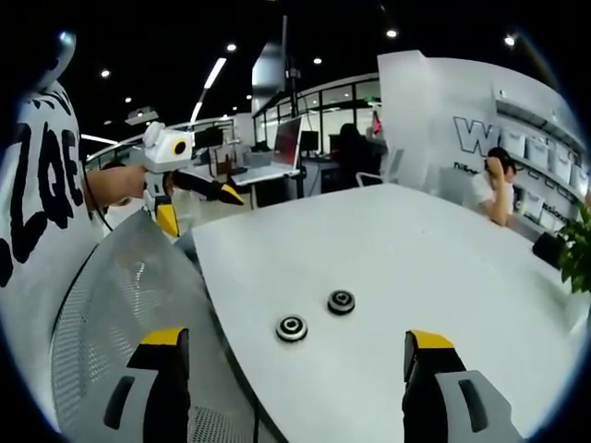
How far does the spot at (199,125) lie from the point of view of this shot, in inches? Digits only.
154.8

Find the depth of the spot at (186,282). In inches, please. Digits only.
11.5

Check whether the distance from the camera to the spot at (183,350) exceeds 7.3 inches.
No.

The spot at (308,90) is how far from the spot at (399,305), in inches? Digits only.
170.6

